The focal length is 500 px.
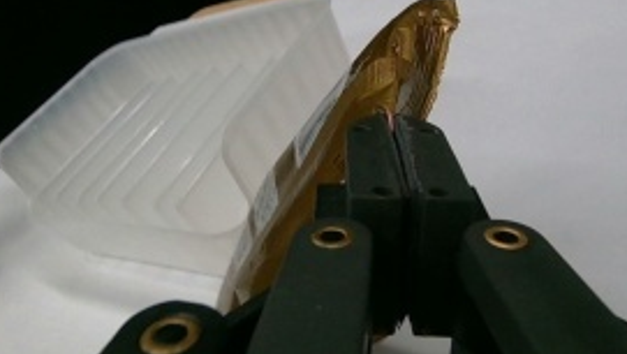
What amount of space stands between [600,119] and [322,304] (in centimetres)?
23.2

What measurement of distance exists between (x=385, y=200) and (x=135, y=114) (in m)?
0.361

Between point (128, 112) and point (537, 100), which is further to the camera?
point (128, 112)

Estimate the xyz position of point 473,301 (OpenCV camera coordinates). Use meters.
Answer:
(0.023, 0.018, 0.074)

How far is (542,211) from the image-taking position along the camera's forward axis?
22.1 cm

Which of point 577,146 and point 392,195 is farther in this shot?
point 577,146

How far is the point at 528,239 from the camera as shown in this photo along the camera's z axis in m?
0.071

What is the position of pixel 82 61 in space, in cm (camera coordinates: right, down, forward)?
(-60.8, -30.7, 134.5)

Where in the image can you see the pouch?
[415,45]

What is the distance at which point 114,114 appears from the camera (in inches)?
15.79

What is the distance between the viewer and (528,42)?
1.018 ft

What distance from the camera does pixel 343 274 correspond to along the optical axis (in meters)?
0.066

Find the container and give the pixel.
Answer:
(170, 128)

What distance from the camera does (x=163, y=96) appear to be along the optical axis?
0.391 meters

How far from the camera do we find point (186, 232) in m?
0.251

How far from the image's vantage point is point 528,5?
0.340m

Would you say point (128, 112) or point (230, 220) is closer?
point (230, 220)

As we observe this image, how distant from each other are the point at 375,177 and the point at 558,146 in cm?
19.2

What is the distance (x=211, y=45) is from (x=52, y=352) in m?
0.217
